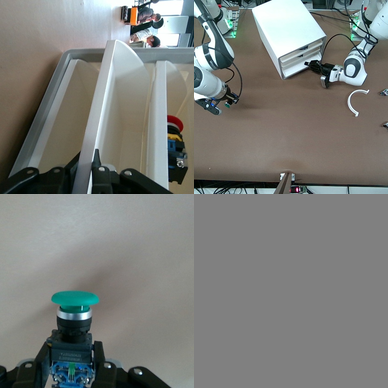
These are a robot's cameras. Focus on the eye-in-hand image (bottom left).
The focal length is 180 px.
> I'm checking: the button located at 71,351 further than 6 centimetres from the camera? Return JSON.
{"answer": true}
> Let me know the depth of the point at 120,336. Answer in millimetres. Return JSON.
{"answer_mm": 366}
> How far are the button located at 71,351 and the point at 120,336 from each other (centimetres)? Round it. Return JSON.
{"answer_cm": 24}
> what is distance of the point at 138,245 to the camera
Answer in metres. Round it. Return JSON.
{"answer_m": 0.32}
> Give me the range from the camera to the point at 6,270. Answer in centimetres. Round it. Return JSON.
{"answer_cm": 31}
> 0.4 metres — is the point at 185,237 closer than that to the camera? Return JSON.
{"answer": true}
